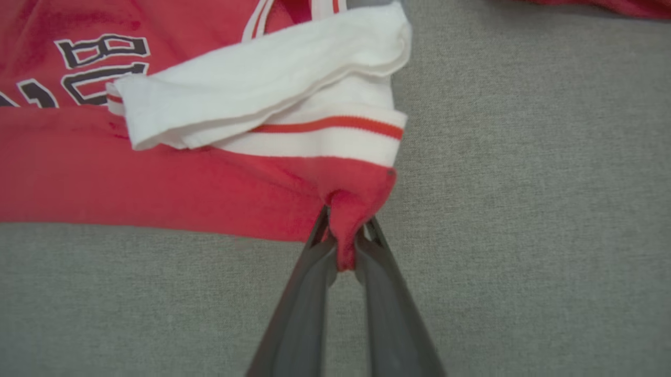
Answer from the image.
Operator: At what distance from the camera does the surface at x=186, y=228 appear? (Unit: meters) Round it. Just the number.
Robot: 0.15
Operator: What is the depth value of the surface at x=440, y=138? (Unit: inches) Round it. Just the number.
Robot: 6
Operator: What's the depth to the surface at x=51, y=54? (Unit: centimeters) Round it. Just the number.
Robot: 17
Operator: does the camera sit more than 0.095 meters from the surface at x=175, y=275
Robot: yes
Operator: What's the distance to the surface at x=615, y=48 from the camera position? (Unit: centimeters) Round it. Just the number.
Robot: 15
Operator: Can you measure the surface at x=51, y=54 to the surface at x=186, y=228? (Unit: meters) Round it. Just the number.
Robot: 0.17
